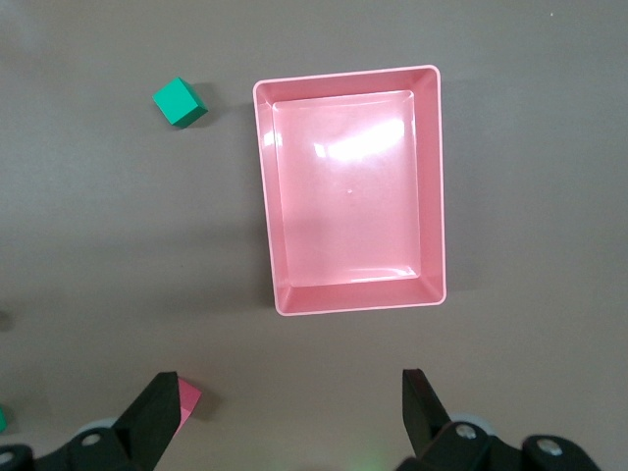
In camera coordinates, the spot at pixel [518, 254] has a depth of 61.7 cm.
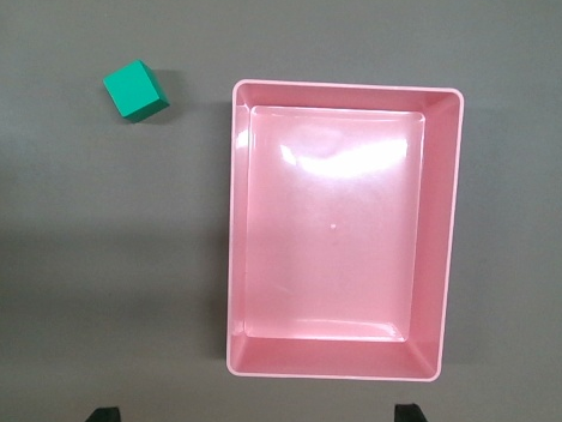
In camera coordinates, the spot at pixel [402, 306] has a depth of 60.0 cm.
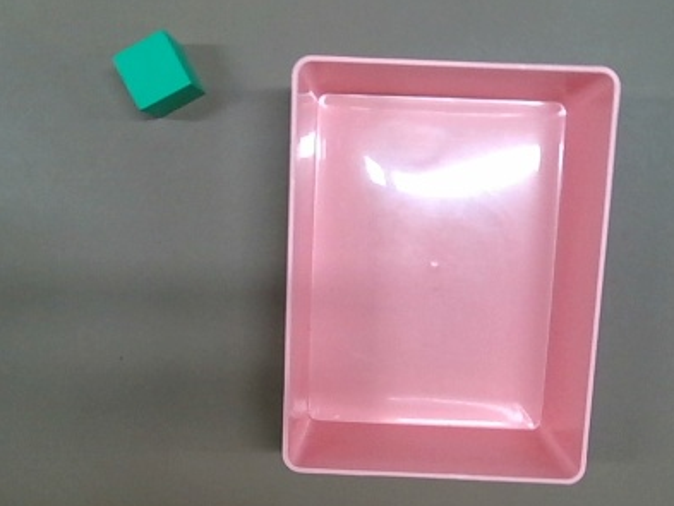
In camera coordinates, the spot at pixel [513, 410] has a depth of 60.6 cm.
